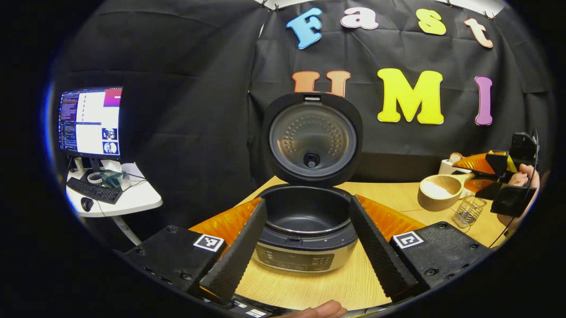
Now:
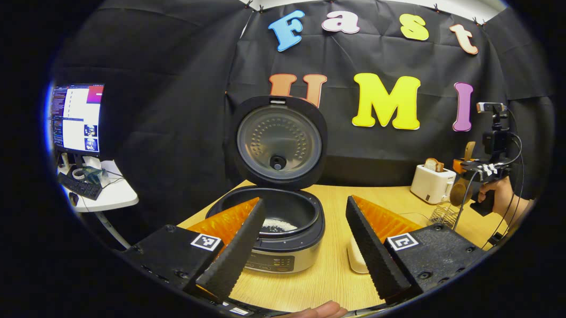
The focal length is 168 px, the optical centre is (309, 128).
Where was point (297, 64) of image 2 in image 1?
[319, 61]
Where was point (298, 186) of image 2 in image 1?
[332, 183]
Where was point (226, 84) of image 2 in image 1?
[248, 83]
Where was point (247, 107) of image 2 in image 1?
[280, 104]
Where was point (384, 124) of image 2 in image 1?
[409, 119]
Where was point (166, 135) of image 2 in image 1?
[190, 136]
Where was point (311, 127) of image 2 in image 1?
[346, 123]
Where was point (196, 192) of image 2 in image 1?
[220, 192]
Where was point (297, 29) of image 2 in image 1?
[316, 26]
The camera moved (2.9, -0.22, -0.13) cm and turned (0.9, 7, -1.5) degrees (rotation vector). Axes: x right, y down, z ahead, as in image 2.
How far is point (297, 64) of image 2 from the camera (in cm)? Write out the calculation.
In image 1: (319, 61)
Lens distortion: too large to triangulate
Estimated depth ~ 88.0 cm
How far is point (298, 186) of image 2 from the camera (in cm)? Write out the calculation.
In image 1: (332, 183)
Lens distortion: too large to triangulate
Estimated depth ~ 37.2 cm
